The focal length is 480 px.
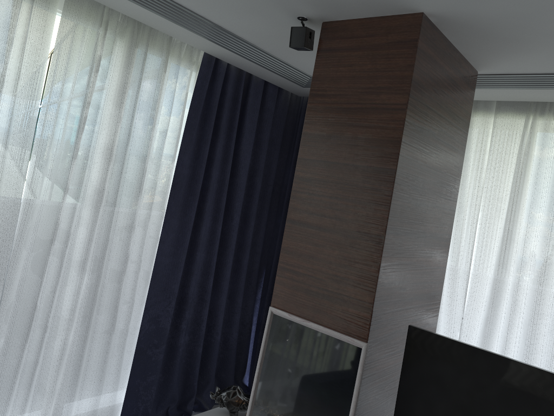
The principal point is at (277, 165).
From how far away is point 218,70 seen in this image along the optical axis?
10.9 feet

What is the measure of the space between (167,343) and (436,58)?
2570 millimetres

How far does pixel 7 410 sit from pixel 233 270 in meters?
1.72

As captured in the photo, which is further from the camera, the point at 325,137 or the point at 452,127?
the point at 452,127

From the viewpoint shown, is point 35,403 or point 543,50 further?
point 35,403

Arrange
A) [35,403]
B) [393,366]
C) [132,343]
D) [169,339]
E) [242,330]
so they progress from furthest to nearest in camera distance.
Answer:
[242,330], [169,339], [132,343], [35,403], [393,366]

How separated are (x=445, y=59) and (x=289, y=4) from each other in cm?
76

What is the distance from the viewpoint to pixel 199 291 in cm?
345

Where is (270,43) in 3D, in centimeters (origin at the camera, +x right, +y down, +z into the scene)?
(-4, -70, 274)

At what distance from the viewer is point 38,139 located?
2469mm

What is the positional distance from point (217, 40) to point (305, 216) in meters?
1.30

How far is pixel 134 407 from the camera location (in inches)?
123

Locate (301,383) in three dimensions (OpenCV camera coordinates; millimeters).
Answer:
(101, 917, 2009)

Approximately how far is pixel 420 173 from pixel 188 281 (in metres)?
1.94

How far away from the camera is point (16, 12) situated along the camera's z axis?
7.50 ft

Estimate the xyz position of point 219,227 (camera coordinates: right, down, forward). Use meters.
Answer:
(-0.41, 0.45, 3.47)

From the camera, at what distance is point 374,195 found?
196 centimetres

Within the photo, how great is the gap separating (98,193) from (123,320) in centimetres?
87

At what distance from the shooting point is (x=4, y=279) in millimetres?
2407

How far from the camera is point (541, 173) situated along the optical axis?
2.95 meters

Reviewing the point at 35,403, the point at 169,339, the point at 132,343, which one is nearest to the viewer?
the point at 35,403

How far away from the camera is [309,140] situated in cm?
220

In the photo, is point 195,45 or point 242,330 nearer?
point 195,45
